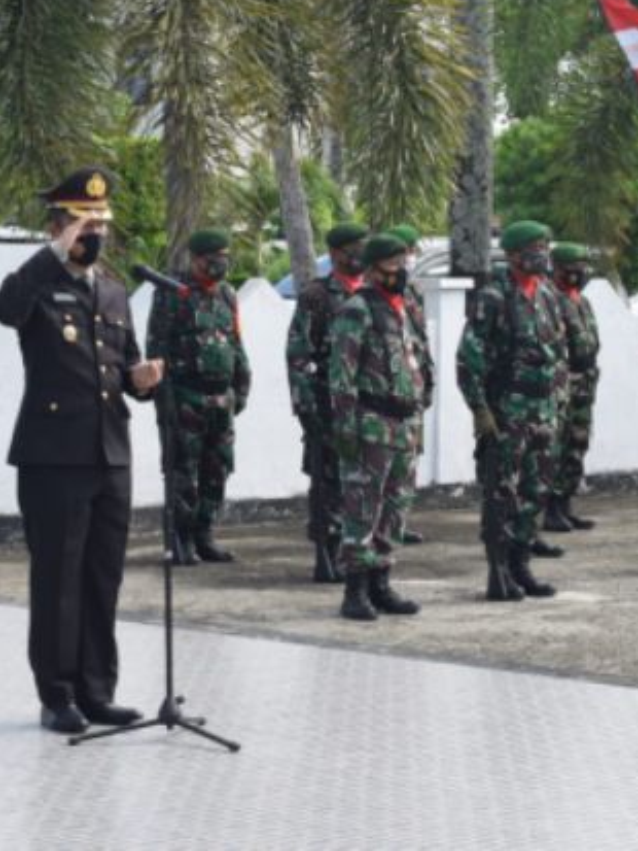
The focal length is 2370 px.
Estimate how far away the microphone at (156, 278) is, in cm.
809.4
